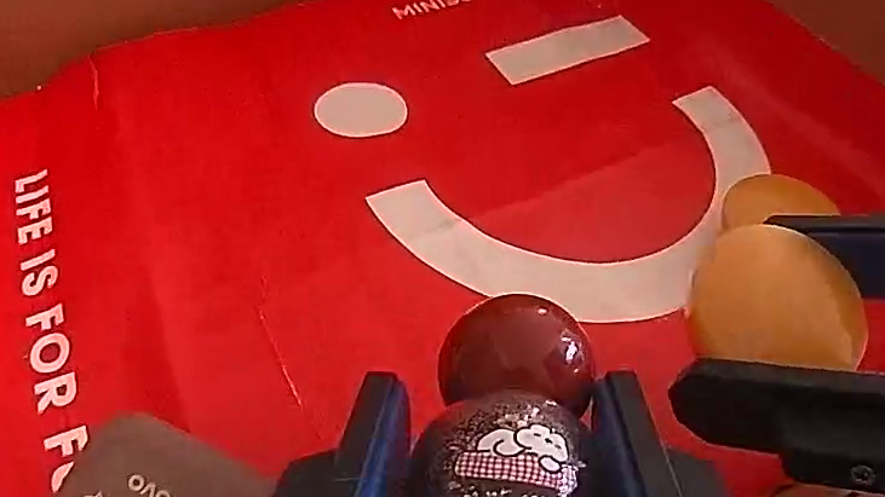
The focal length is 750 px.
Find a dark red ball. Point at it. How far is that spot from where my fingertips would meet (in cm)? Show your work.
Where the fingertips would meet: at (494, 399), depth ~ 13.1 cm
Dark red ball: at (512, 341), depth ~ 11.5 cm
Forward = object depth - fingertip depth = 11.5 - 13.1 = -1.6 cm
Right of the fingertips ~ 0.3 cm
Down from the fingertips ~ -1.4 cm
Distance = sqrt(forward**2 + right**2 + down**2) = sqrt((-1.6)**2 + 0.3**2 + (-1.4)**2) = 2.1 cm
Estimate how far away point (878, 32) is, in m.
0.226
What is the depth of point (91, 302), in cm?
18.8
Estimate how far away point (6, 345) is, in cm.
17.5
